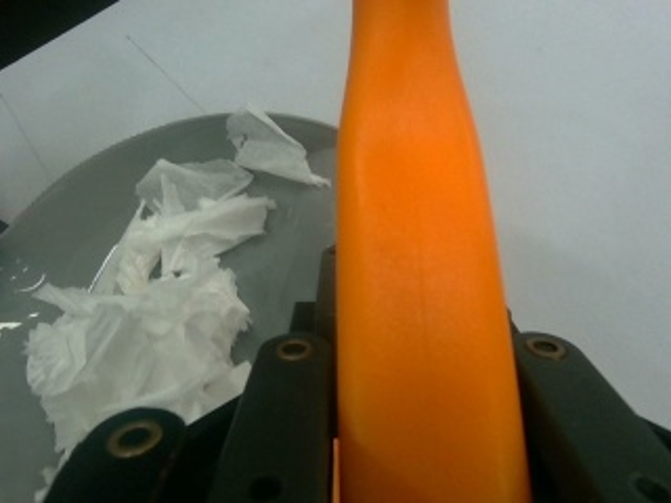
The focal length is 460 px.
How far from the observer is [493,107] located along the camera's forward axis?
0.22 meters

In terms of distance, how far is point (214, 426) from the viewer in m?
0.07

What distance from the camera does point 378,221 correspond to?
0.08 meters

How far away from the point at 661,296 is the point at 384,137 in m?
0.14

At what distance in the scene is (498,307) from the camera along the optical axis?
0.235 feet

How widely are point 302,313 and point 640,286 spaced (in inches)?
5.56

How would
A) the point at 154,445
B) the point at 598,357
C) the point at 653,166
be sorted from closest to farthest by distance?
1. the point at 154,445
2. the point at 598,357
3. the point at 653,166

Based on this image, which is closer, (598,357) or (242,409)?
(242,409)

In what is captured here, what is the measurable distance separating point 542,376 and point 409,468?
0.03m

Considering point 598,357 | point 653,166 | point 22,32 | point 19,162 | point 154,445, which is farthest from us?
point 22,32

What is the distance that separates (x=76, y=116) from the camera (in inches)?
11.44

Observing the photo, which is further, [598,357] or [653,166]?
[653,166]

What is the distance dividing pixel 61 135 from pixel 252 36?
13.3 cm

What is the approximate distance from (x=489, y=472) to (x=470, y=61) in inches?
8.94

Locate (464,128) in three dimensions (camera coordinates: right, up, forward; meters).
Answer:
(0.024, 0.023, 0.083)

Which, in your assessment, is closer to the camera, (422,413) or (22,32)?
(422,413)

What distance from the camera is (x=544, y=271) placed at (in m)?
0.18

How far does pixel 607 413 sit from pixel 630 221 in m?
0.15

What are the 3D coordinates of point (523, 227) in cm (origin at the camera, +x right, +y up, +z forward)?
(7.9, 1.0, 18.8)

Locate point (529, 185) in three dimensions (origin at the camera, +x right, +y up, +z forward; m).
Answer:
(0.085, 0.029, 0.197)

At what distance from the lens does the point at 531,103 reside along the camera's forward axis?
218 millimetres

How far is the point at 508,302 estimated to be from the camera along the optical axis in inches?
6.88

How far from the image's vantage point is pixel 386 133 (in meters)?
0.08
